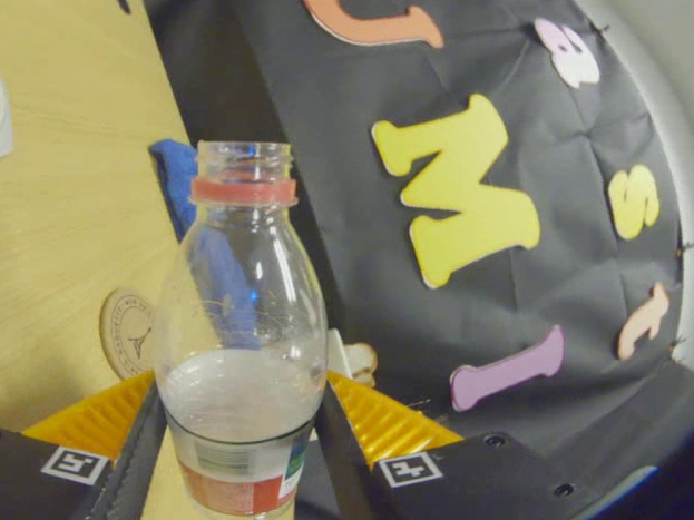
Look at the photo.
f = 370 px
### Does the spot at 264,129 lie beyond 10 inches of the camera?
yes

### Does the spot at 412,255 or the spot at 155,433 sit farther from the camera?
the spot at 412,255

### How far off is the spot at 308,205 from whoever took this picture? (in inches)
24.6 inches

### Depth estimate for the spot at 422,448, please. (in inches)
3.6 inches

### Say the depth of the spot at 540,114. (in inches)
26.6 inches

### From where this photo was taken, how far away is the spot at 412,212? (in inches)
25.6 inches

